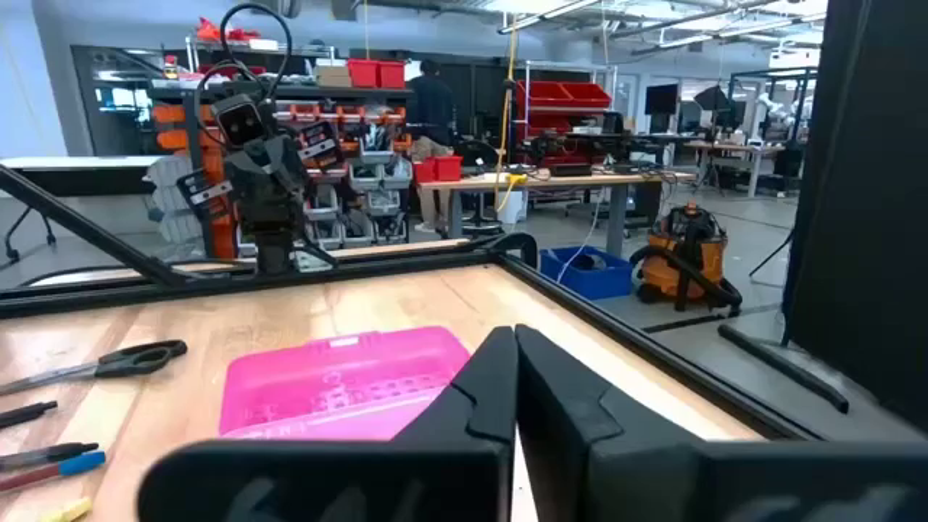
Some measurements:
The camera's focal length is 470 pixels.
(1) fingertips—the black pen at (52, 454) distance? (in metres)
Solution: 0.417
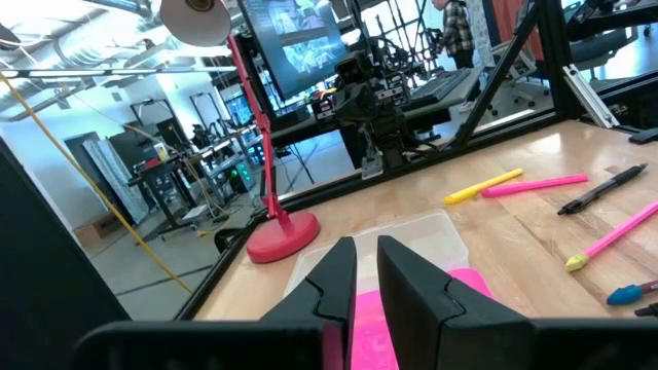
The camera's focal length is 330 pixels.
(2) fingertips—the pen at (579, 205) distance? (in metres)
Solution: 0.413
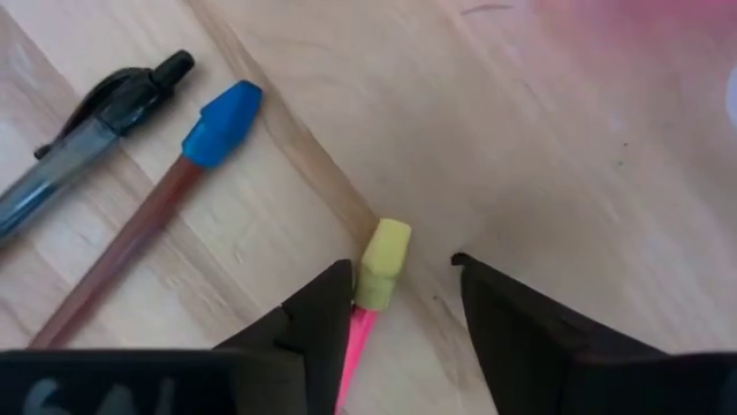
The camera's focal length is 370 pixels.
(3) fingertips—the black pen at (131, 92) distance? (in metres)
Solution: 0.083
